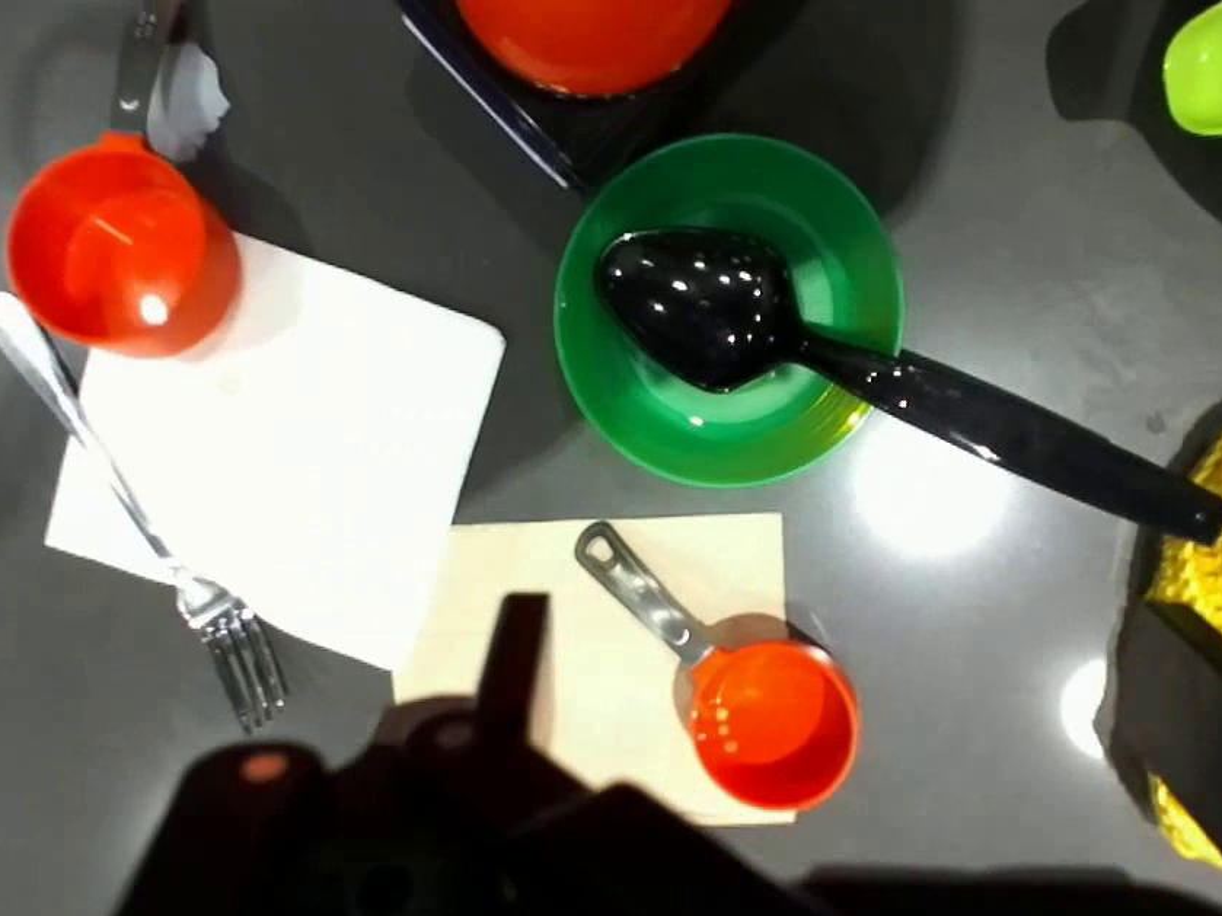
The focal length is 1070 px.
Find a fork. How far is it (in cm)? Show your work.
Position in the image: (216, 613)
Opposite edges: (4, 292), (276, 713)
Span in the image = sqrt((276 - 4)**2 + (713 - 292)**2) = 501 px
Real span ~ 20.2 cm
Distance = focal length * real span / span in the image = 1070 * 20.2 / 501 = 43.1 cm
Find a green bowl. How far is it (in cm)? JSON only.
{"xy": [740, 184], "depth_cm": 38.3}
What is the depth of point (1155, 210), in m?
0.395
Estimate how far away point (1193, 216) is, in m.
0.395
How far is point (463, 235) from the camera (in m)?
0.417
